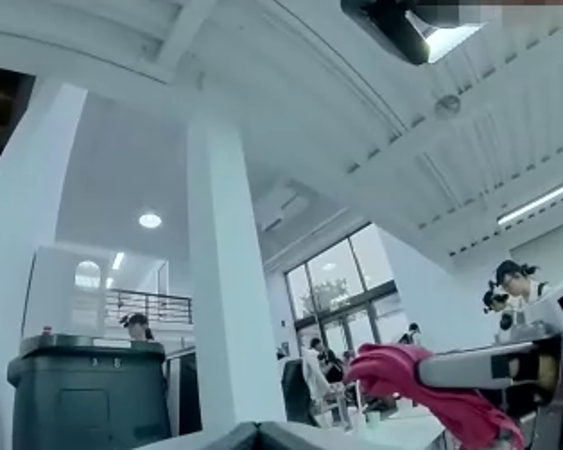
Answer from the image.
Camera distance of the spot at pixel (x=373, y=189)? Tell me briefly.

From where the picture was taken, the spot at pixel (x=373, y=189) is about 9.7 feet away.

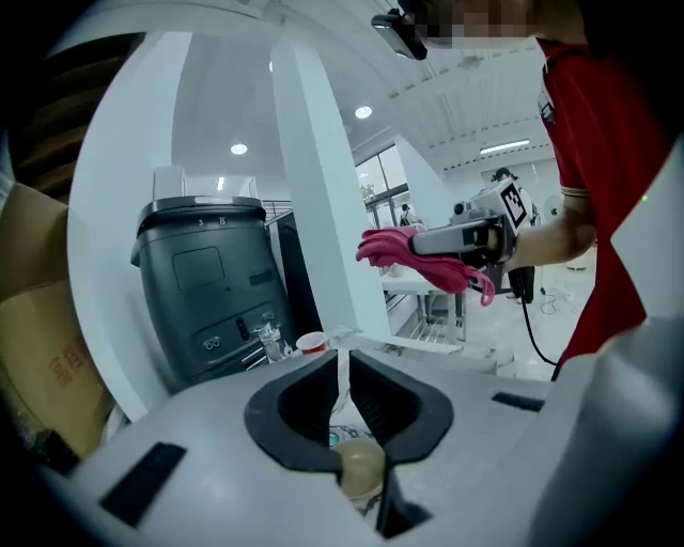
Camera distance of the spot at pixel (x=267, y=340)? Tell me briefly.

From where the picture was taken, the spot at pixel (x=267, y=340) is about 0.9 feet away.

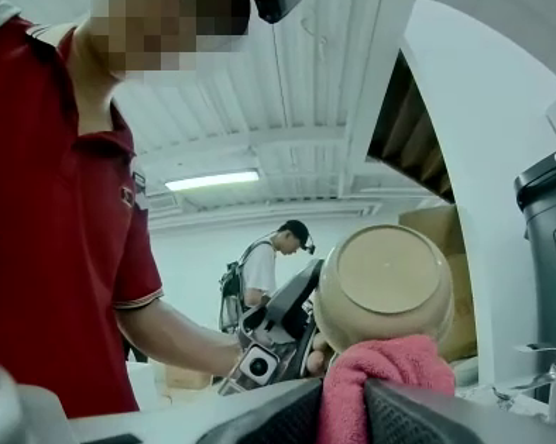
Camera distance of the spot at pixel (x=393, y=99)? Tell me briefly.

From where the picture was taken, the spot at pixel (x=393, y=99) is about 5.8 feet away.

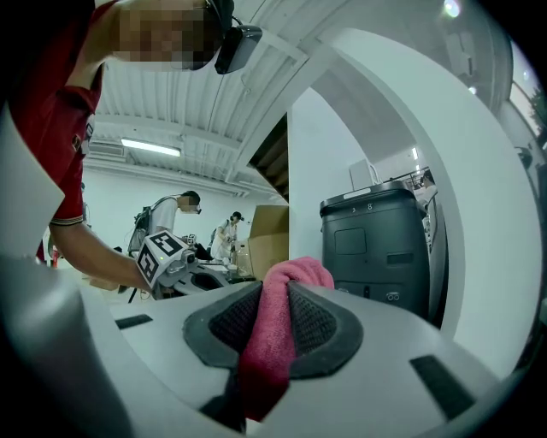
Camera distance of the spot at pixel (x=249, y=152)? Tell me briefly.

From where the picture was taken, the spot at pixel (x=249, y=152) is about 7.0 feet away.

